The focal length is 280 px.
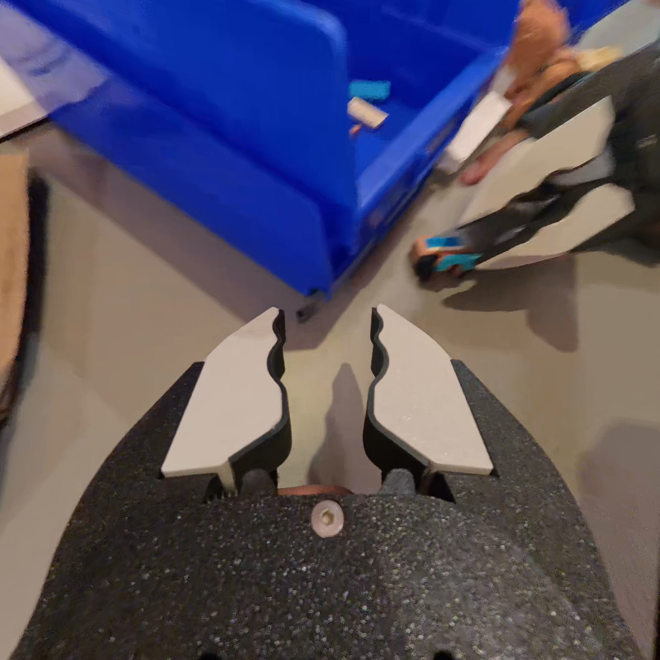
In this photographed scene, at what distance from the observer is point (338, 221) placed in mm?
118

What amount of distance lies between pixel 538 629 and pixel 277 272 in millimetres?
194

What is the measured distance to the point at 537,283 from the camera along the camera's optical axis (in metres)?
0.252

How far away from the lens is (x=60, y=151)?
0.730 ft

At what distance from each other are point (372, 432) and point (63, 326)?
0.207m

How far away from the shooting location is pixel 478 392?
0.264 ft

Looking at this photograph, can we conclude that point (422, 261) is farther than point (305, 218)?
Yes

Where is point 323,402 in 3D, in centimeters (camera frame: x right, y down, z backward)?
(-0.4, 4.8, -18.2)

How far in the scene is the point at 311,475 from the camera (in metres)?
0.165

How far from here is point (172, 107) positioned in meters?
0.123

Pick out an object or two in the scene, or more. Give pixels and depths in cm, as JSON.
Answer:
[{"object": "orange plush toy", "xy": [535, 53], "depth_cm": 26.8}, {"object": "blue bin", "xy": [214, 161], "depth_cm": 13.3}]

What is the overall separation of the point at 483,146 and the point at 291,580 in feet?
1.365

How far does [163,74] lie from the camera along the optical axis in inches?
4.37

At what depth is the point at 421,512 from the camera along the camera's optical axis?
0.051m

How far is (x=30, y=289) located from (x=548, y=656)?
0.273 m

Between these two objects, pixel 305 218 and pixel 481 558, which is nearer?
pixel 481 558

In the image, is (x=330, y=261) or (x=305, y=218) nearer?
(x=305, y=218)

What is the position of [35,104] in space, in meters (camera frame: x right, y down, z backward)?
(-0.244, -0.186, -0.229)
